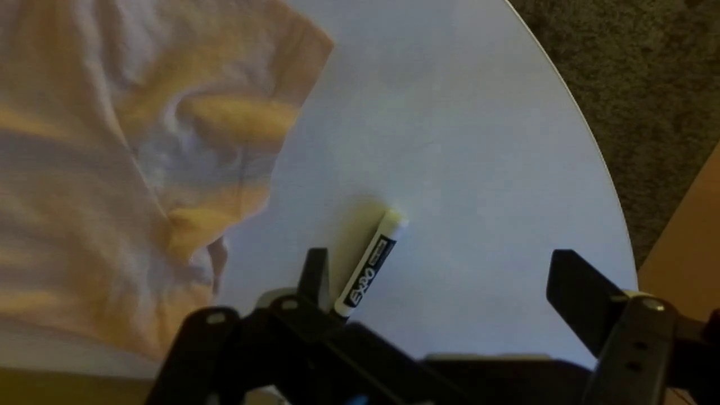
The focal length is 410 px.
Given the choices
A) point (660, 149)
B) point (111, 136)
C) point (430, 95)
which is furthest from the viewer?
point (660, 149)

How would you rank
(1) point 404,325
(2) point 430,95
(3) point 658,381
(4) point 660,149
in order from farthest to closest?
(4) point 660,149
(1) point 404,325
(2) point 430,95
(3) point 658,381

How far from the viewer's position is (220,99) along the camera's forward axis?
26.5cm

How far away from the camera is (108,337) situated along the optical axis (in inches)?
12.14

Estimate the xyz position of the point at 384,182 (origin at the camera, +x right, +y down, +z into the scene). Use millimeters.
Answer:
(18, -17, 315)

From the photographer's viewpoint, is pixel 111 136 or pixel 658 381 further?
pixel 111 136

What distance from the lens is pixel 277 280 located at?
12.83 inches

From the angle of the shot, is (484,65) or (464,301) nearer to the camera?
(484,65)

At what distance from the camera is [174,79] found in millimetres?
255

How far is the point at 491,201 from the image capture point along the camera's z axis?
34.1 centimetres

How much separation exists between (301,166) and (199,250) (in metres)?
0.095

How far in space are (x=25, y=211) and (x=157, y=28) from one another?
14.6 centimetres

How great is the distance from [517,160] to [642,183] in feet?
3.393

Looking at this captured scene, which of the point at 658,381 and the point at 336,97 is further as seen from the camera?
the point at 336,97

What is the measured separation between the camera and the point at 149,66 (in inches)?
9.88

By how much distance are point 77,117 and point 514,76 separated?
0.292 metres

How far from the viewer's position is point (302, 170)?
0.298 m

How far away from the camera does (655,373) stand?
8.3cm

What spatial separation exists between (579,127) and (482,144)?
0.082 metres

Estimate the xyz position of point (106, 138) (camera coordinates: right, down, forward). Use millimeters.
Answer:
(-159, -41, 258)

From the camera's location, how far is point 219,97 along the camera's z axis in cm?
26.4

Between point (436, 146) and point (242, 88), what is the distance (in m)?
0.144

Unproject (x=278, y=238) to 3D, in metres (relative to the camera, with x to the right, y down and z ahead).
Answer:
(-0.063, 0.026, 0.313)
